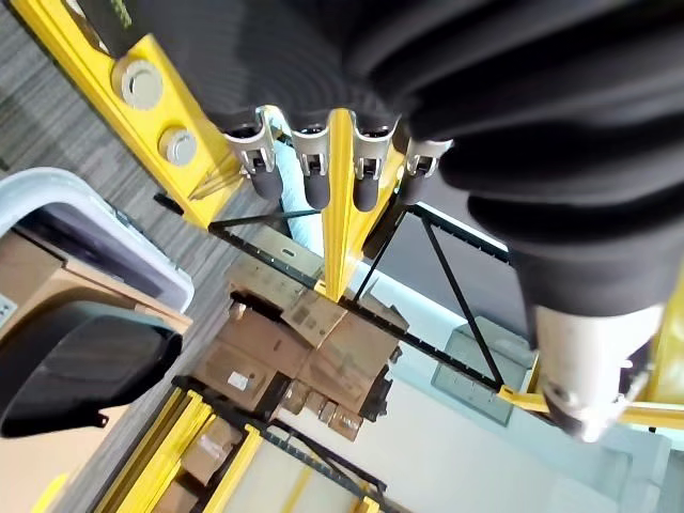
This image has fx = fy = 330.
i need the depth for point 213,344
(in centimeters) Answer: 199.0 centimeters
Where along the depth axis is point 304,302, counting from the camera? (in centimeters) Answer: 171.3 centimeters
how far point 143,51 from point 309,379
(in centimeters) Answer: 167.0 centimeters
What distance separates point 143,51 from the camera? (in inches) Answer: 23.8 inches
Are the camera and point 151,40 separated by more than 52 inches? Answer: no
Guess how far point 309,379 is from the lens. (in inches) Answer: 76.0 inches
